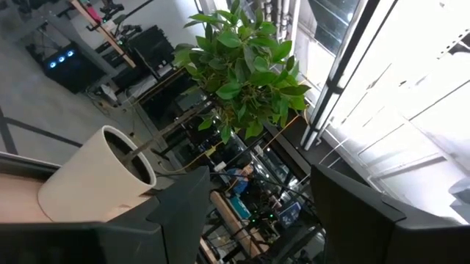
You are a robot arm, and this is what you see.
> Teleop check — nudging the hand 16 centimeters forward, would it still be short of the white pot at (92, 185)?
yes
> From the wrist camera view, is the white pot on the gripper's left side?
yes
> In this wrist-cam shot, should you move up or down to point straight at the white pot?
down
